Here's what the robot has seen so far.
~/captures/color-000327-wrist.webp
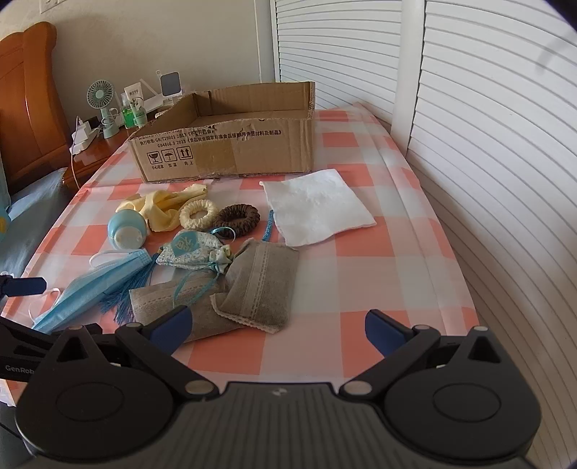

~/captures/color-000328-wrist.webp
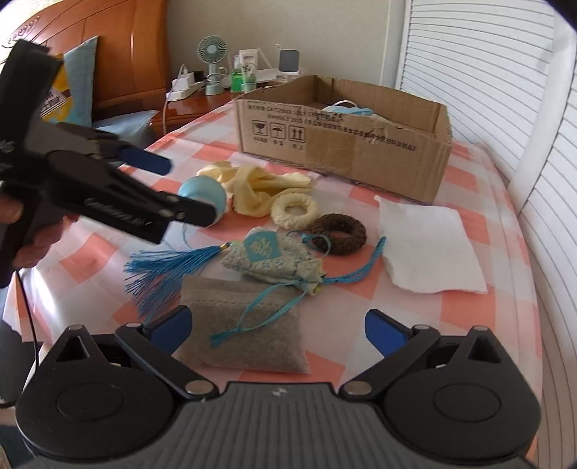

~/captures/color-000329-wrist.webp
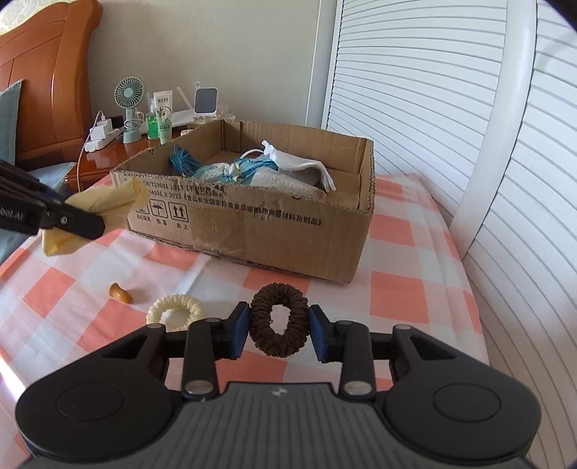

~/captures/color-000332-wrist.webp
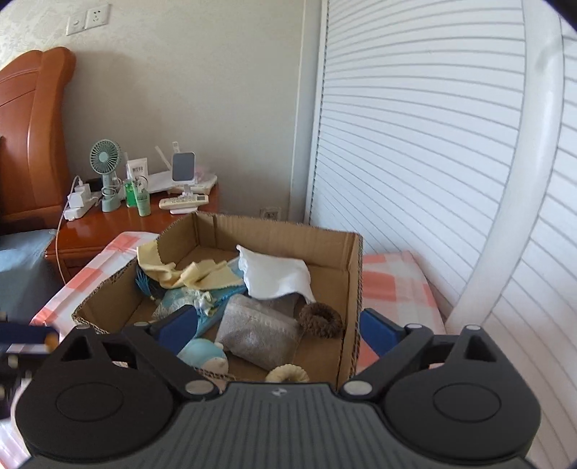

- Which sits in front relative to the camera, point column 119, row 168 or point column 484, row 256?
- Point column 484, row 256
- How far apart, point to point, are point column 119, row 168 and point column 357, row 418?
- 94.8 cm
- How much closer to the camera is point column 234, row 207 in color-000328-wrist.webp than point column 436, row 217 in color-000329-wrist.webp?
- 10.9 cm
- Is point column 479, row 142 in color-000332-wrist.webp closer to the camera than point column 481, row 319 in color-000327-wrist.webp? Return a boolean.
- True
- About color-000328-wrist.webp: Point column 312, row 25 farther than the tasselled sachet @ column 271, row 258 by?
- 54.4 cm
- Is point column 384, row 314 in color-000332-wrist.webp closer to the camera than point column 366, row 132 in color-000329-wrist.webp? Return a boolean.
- True
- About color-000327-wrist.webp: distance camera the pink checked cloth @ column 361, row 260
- 23.6 cm
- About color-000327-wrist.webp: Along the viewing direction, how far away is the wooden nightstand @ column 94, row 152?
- 66.9 cm
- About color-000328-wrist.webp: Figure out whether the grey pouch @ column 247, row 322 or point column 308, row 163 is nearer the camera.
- The grey pouch @ column 247, row 322
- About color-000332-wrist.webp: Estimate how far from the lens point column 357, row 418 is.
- 4.6 cm
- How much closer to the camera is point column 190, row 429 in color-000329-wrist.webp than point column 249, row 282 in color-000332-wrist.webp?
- 23.9 cm
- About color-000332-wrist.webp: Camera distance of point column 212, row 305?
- 27.3 cm
